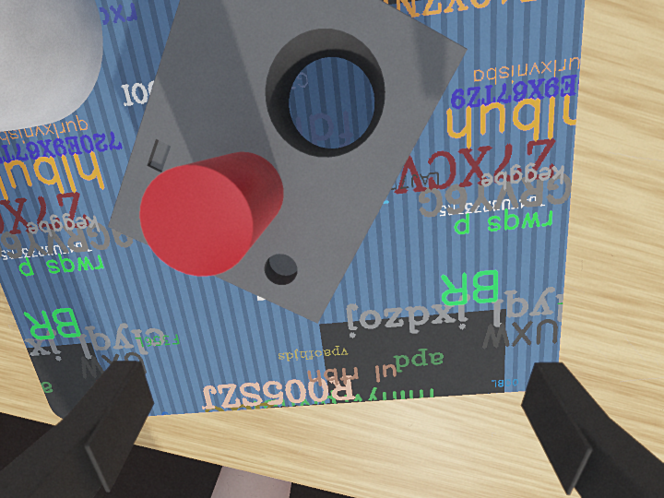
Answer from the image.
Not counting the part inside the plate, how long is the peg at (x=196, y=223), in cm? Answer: 6
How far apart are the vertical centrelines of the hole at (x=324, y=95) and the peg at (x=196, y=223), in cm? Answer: 6
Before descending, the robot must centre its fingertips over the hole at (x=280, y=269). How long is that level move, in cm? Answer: 3
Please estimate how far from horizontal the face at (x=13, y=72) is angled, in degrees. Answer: 89
